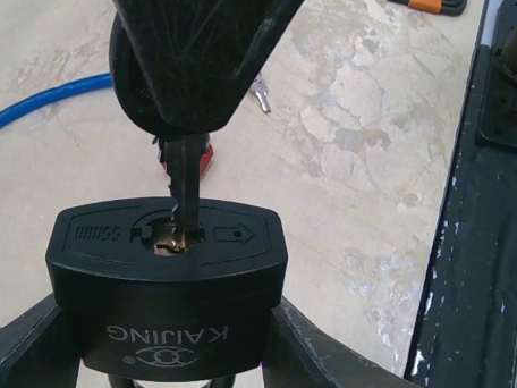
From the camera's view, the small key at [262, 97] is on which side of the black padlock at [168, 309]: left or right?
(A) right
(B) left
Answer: A
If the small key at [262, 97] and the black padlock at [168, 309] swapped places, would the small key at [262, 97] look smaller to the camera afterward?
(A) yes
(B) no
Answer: B
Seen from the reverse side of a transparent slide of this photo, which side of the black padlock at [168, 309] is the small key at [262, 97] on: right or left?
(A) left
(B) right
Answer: A
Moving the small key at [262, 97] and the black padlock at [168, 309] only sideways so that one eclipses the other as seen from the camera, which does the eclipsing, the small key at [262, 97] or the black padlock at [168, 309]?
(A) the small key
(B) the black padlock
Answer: B
